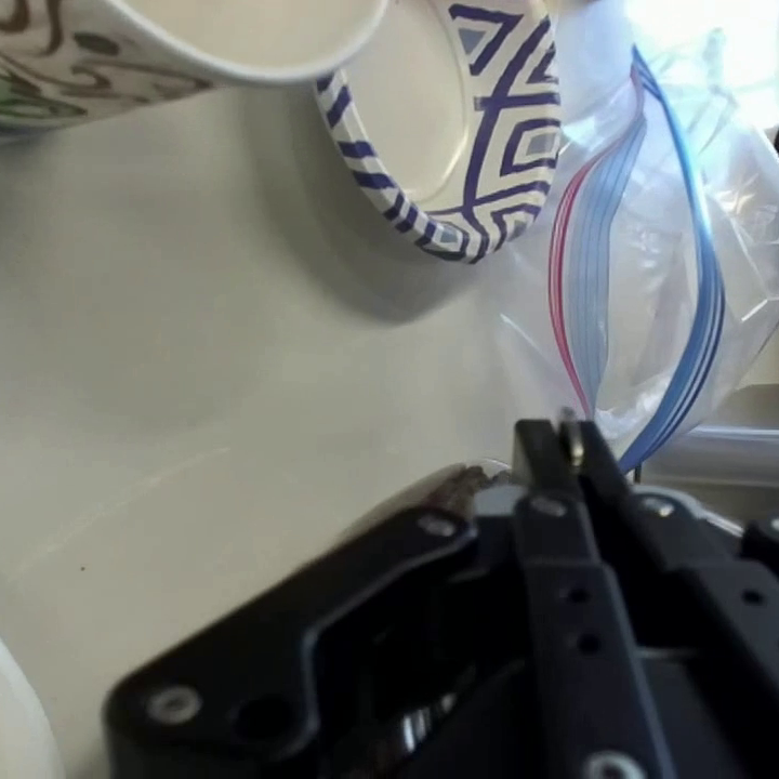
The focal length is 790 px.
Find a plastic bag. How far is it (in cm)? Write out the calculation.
Pixel: (665, 252)
Edges: (559, 159), (769, 336)
Span in pixels = √((769 − 559)² + (336 − 159)²) = 275 px
Real span ≈ 12.6 cm
Distance = focal length × real span / span in pixels = 790 × 12.6 / 275 = 36.2 cm
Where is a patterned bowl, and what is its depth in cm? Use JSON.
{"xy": [439, 104], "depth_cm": 35.2}
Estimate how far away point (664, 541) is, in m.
0.117
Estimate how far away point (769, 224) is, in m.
0.398
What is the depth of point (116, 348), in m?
0.236
